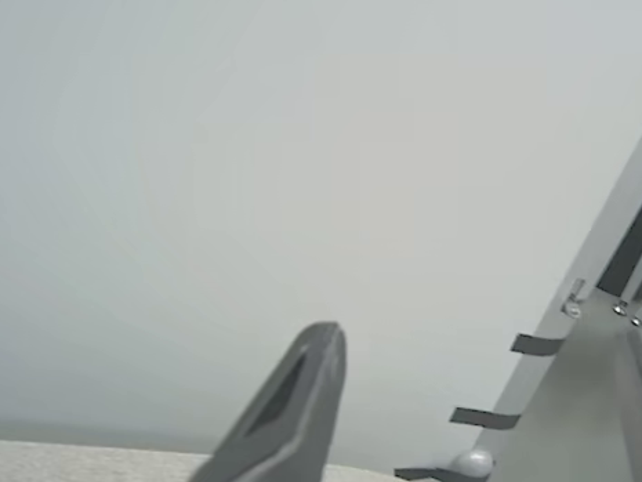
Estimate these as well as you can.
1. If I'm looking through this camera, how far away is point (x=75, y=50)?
38.9 cm.
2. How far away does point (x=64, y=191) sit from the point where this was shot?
41.9 cm.
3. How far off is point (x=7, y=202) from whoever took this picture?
41.9 cm.
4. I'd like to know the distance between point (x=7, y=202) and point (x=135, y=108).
8.9 cm.
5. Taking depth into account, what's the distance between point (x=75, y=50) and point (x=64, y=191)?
7.9 cm.
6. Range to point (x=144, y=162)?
42.1 cm.
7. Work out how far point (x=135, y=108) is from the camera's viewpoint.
40.8 cm.
